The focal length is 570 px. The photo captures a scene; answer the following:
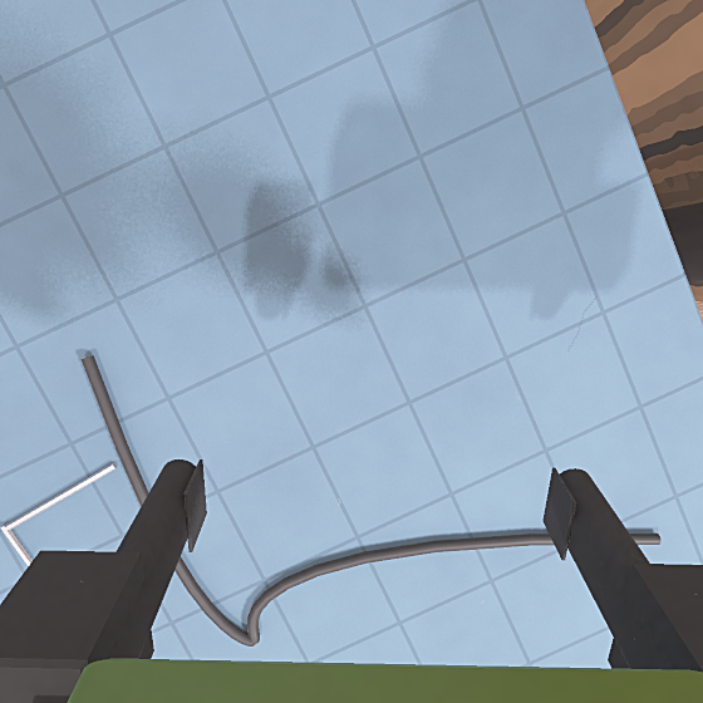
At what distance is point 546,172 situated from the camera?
0.797ft

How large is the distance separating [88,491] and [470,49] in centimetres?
25.2

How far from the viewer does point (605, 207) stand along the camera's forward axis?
0.808ft

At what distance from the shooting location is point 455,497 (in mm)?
261

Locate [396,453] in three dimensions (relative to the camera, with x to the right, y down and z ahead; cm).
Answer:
(2.0, 4.6, 25.7)

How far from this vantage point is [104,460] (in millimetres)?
251

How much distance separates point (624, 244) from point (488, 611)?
0.18m

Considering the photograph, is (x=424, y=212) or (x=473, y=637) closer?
(x=424, y=212)

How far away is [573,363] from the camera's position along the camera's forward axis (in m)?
0.26

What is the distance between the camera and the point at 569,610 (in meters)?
0.27

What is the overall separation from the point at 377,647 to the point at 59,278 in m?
0.22

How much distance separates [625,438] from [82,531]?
251 mm

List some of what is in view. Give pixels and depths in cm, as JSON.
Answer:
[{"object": "hex key", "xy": [48, 505], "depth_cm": 25.0}]

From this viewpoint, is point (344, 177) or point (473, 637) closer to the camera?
point (344, 177)

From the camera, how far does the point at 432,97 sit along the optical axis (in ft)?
0.78

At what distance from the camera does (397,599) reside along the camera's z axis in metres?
0.27

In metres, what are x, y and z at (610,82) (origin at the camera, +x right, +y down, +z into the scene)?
(0.110, -0.114, 0.239)
